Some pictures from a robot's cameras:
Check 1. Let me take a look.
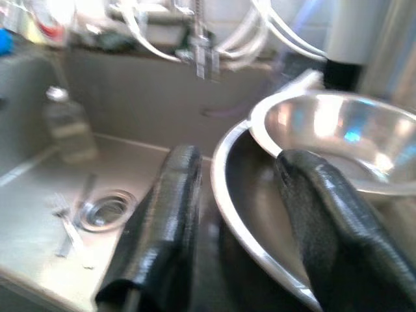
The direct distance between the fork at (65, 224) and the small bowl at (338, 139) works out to 46 cm.
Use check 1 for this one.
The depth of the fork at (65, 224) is 46 cm.
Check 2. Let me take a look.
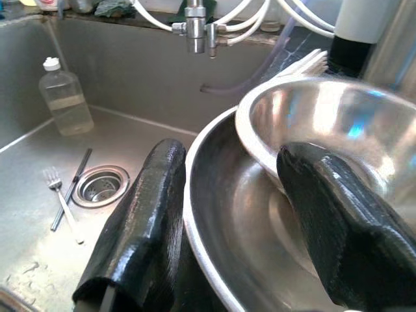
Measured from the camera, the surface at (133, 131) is 59 cm away.
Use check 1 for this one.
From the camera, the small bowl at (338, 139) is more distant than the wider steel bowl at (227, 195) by 7 cm.
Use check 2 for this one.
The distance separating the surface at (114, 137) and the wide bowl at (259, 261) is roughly 51 cm.
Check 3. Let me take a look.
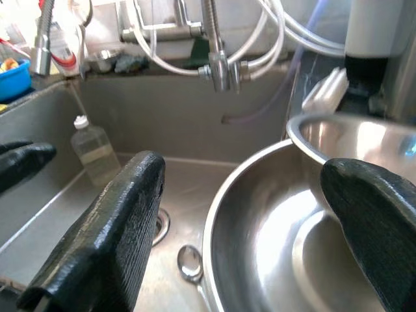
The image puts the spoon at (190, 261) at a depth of 41 cm.
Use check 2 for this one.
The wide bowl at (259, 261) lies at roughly 13 cm from the camera.
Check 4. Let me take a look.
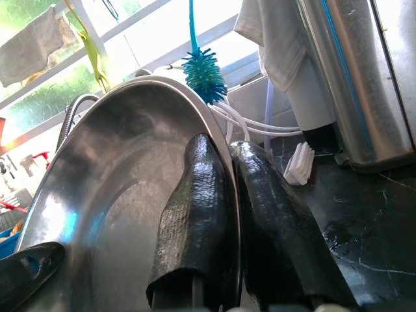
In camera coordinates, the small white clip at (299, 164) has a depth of 31 cm.
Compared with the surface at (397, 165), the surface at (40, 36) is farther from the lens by 40 cm.
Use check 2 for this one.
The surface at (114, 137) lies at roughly 58 cm from the camera.
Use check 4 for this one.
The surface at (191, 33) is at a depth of 40 cm.
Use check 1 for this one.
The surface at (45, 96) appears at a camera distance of 59 cm.
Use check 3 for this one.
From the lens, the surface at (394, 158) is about 17 cm away.
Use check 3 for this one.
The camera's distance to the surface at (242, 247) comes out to 17 cm.
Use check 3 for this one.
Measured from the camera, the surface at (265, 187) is 19 cm away.
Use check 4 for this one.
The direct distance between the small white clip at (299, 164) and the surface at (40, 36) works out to 70 cm.
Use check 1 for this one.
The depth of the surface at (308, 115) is 20 cm.
